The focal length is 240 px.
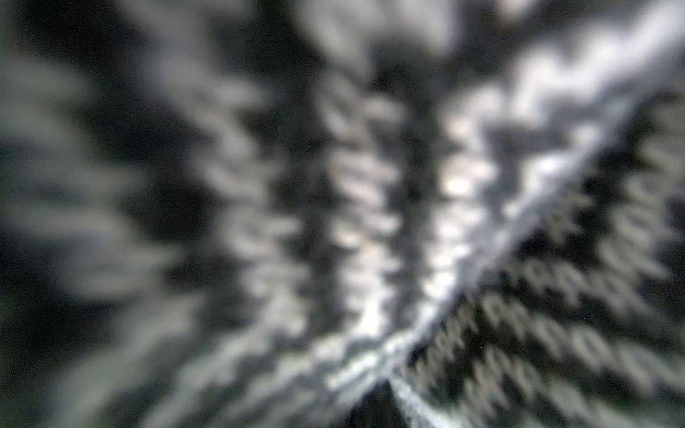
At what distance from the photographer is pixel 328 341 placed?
4.0cm

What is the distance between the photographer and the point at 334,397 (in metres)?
0.047

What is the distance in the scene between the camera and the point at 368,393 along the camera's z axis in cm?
5.6

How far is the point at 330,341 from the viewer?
0.041m

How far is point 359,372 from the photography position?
0.048 meters

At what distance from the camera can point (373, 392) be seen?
0.060 m

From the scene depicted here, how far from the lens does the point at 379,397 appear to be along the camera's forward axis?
0.194 feet
